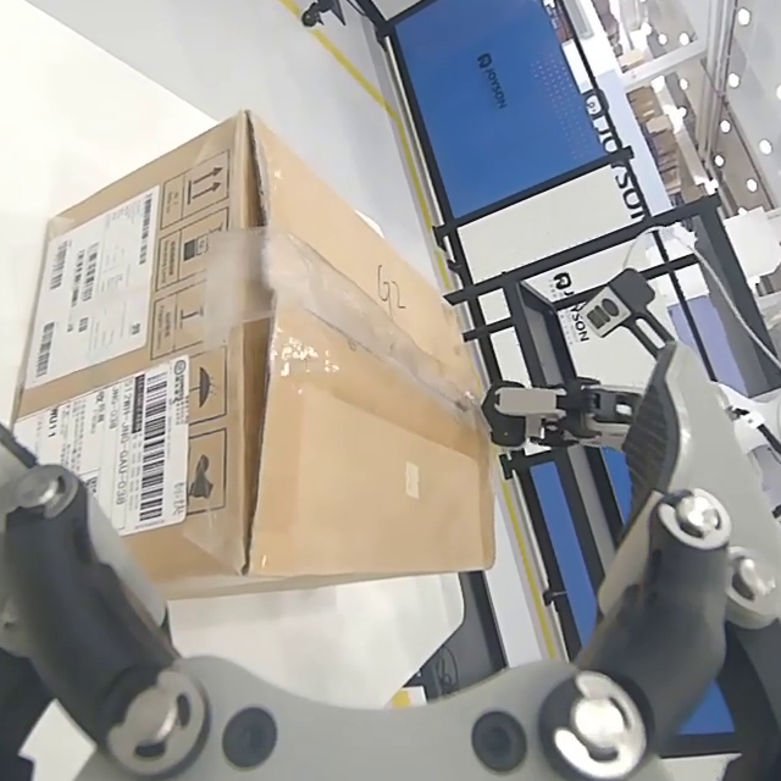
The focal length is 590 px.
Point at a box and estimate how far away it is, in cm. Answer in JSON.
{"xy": [250, 381], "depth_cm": 25.2}
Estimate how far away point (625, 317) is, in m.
0.485
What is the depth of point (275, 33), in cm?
241.2
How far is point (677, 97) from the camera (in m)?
5.491
